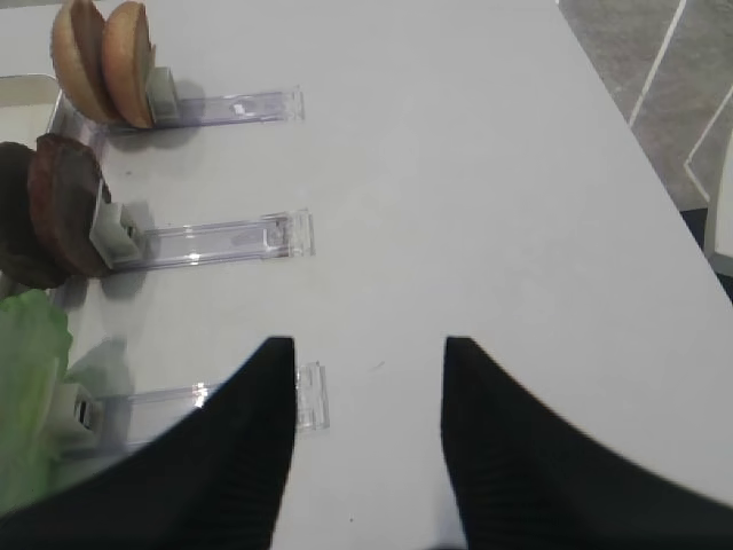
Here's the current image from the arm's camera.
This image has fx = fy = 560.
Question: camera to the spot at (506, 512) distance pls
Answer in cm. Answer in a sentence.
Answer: I'd estimate 8 centimeters.

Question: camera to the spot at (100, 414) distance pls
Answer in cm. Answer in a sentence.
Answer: I'd estimate 32 centimeters.

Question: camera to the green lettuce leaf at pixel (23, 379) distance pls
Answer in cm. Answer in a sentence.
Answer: I'd estimate 27 centimeters.

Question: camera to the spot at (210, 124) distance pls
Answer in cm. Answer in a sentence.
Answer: I'd estimate 48 centimeters.

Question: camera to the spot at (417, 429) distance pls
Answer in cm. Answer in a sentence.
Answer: I'd estimate 32 centimeters.

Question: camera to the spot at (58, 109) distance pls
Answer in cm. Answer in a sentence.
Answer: I'd estimate 45 centimeters.

